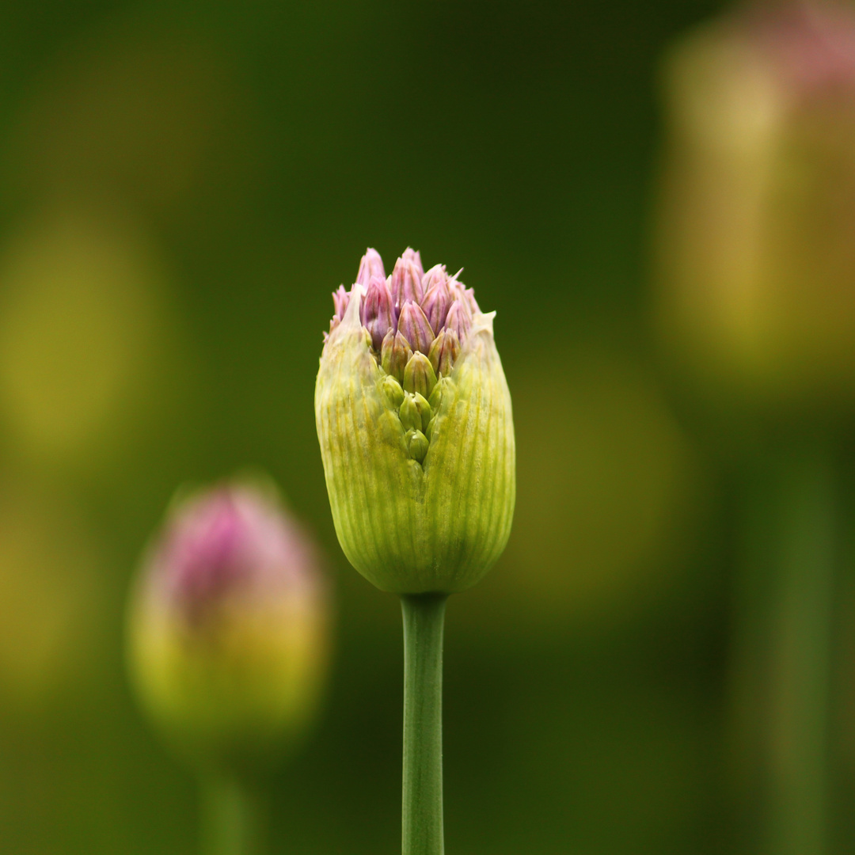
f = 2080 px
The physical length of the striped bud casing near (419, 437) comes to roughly 33 mm.
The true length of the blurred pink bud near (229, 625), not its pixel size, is 42 mm.
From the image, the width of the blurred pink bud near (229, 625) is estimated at 29 mm.
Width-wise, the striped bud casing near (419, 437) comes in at 19 mm.
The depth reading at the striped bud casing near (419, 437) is 199 mm.
